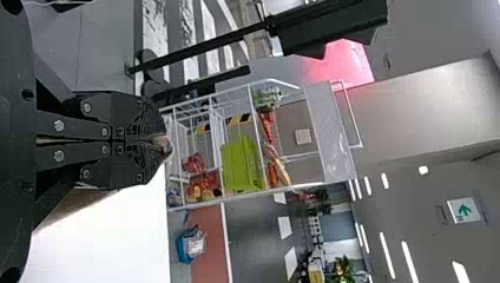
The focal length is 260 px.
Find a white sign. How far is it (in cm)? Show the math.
Position in the image: (462, 206)
Edges: (462, 198), (465, 221)
Size in the image = √((465 − 462)² + (221 − 198)²) = 23 px
Physical size ≈ 22.4 cm
Distance from the camera = focal length × physical size / size in the image = 260 × 22.4 / 23 = 253.2 cm
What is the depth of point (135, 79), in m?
2.02
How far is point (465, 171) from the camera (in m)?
2.65
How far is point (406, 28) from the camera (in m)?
3.28
